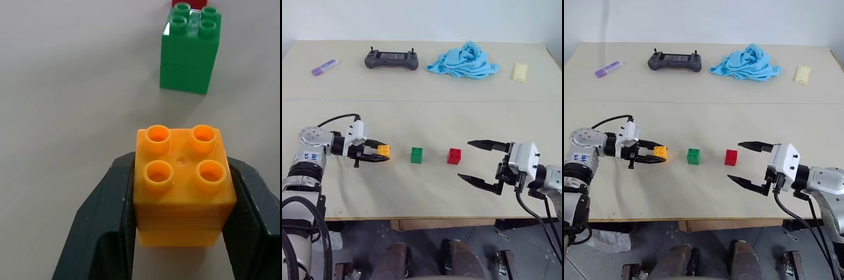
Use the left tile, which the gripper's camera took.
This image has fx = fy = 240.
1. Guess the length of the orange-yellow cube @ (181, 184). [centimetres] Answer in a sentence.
At its longest, the orange-yellow cube @ (181, 184) measures roughly 4.5 centimeters.
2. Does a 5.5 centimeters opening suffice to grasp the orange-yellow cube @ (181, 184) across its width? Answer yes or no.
yes
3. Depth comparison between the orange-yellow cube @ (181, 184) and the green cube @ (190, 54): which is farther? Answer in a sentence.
Comparing the green cube @ (190, 54) and the orange-yellow cube @ (181, 184), the more distant object is the green cube.
